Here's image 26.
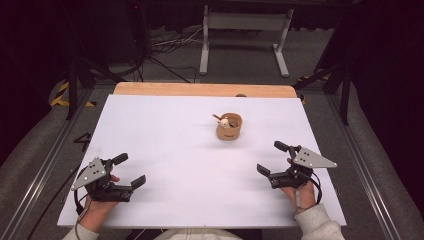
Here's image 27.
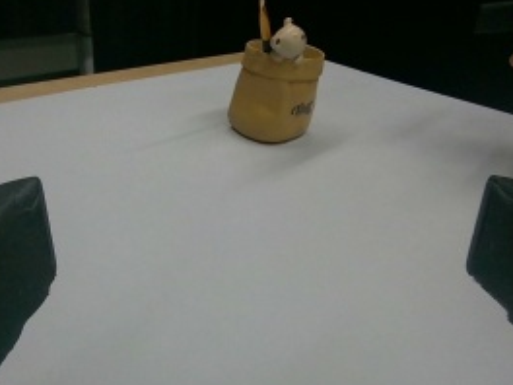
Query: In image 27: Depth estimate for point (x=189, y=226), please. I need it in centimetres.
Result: 27.3 cm.
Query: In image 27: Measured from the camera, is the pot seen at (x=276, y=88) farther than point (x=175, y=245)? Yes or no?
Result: Yes.
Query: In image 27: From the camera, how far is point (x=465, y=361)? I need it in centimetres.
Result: 21.2 cm.
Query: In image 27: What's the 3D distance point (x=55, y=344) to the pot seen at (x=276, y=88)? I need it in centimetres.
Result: 27.3 cm.
